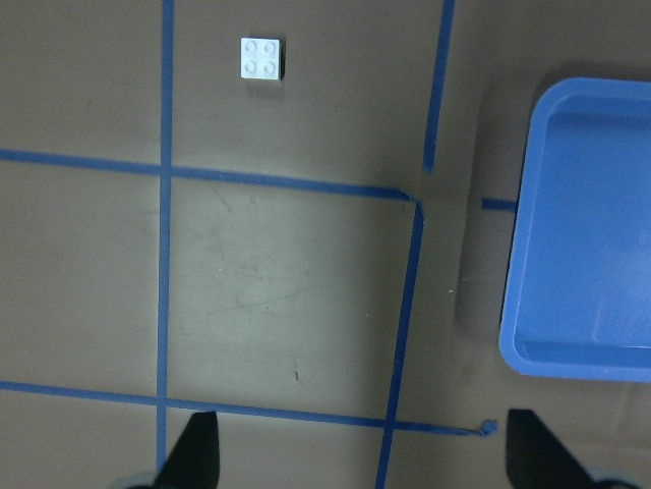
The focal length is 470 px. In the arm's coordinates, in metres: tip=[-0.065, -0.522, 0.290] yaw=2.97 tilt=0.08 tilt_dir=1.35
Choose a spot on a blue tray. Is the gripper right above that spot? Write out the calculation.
Blue tray: pixel (577, 300)
Spot straight below the gripper: (344, 246)
Error right in the image ≈ 0.228 m
Error up in the image ≈ -0.058 m
Image right, in the arm's axes = (cos(yaw), sin(yaw)) = (cos(2.97), sin(2.97)) = (-0.985, 0.171)
Image up, in the arm's axes = (-sin(yaw), cos(yaw)) = (-0.171, -0.985)
Move = error right * image right + error up * image up = 0.228 * (-0.985, 0.171) + (-0.058) * (-0.171, -0.985) = (-0.215, 0.096) m
New position = tip + move = (-0.065, -0.522) + (-0.215, 0.096) = (-0.280, -0.426) m
Length of the move = sqrt((-0.215)^2 + 0.096^2) = 0.235 m
Lined up (within 0.02 m)? 0.235 >= 0.02, so no
